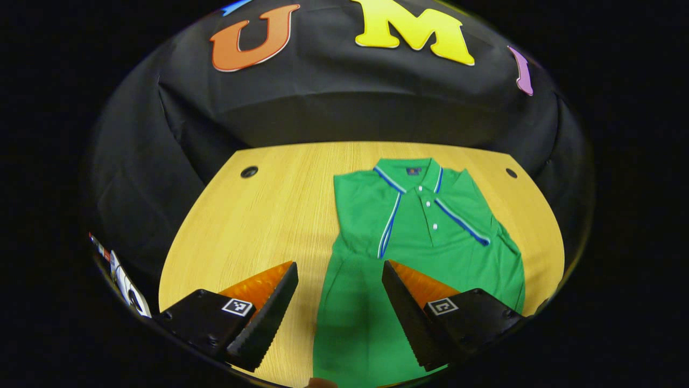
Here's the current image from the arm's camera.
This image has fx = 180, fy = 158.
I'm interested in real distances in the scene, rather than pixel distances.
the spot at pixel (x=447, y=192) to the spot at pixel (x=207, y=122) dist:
27.9 inches
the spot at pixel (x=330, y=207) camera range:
12.2 inches
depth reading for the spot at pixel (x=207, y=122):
14.7 inches
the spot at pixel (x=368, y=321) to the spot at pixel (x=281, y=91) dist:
21.6 inches
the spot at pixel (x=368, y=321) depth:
6.2 inches
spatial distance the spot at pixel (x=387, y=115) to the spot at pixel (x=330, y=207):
12.4 inches
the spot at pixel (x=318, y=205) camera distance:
12.4 inches
